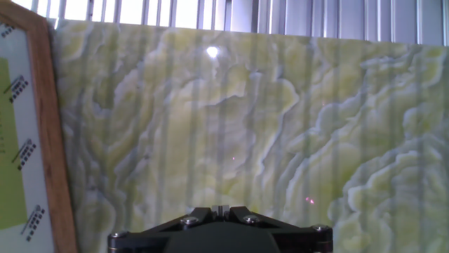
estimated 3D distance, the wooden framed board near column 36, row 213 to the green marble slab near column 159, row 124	18.1 cm
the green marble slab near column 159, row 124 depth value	44.2 cm
